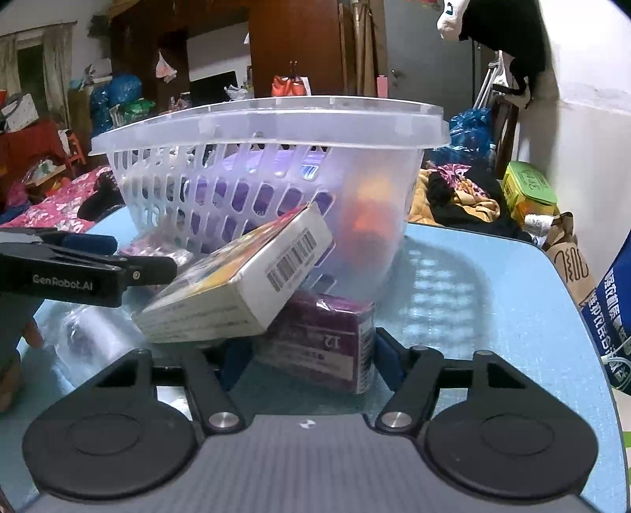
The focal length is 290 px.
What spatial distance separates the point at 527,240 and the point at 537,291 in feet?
2.390

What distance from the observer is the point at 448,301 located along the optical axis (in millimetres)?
200

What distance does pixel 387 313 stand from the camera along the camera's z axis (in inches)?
7.65

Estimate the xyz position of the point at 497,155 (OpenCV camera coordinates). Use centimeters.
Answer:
(93.1, -54.4, 120.7)

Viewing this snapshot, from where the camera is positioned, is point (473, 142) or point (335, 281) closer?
point (335, 281)

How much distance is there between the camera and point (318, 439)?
51mm

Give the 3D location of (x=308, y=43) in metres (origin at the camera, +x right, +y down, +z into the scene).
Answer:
(-0.031, -1.716, 1.835)

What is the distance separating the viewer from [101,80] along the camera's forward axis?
2.217m

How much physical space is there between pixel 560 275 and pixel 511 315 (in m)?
0.108

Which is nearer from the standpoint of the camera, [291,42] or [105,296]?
[105,296]

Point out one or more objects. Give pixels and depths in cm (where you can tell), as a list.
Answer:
- clear slotted basket (276, 122)
- orange-and-white medicine box (237, 284): 9.4 cm
- crumpled clear bag (79, 336)
- blue printed bag (615, 308)
- brown paper bag (568, 257)

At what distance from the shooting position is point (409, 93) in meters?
2.106

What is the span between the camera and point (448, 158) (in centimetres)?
122.4

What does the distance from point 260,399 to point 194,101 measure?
10.599 ft

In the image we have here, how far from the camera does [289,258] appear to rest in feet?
0.351

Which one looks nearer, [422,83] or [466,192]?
[466,192]

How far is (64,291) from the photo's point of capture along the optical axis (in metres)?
0.109

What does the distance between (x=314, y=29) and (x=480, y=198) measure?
1.882 meters
